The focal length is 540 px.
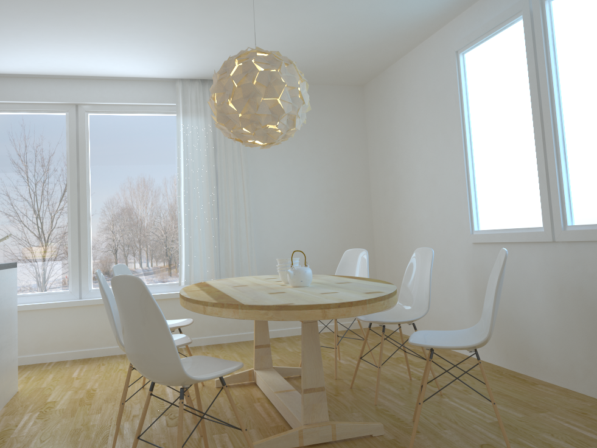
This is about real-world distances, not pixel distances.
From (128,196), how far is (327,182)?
2.09 metres

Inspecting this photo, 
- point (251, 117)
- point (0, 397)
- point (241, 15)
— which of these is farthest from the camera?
point (241, 15)

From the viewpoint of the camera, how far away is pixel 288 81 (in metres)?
3.15

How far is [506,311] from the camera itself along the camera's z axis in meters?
3.87

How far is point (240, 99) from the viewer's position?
3.11m

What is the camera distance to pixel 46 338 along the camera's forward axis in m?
5.10

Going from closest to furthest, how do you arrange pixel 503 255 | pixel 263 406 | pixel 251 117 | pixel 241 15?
1. pixel 503 255
2. pixel 251 117
3. pixel 263 406
4. pixel 241 15

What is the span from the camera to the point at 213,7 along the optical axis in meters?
3.80

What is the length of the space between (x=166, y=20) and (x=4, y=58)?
166 centimetres

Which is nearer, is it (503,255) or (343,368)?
(503,255)

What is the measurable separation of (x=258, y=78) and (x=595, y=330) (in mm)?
2407

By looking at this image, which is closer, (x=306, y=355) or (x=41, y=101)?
(x=306, y=355)

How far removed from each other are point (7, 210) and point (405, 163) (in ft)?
12.6

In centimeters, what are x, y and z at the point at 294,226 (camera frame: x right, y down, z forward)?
(-5, 3, 578)

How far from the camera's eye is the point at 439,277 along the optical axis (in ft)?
15.5

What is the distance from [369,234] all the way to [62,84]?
11.6ft

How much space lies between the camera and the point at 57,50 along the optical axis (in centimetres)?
449

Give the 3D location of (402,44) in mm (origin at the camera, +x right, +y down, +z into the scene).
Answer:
(941, -1625, 4773)

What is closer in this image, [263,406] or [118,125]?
[263,406]

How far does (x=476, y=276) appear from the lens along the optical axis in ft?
13.7

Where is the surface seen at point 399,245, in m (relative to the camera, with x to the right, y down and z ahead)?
(1.02, 0.22, 5.44)

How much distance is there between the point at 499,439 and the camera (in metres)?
2.63

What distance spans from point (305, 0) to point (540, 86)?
1704 mm
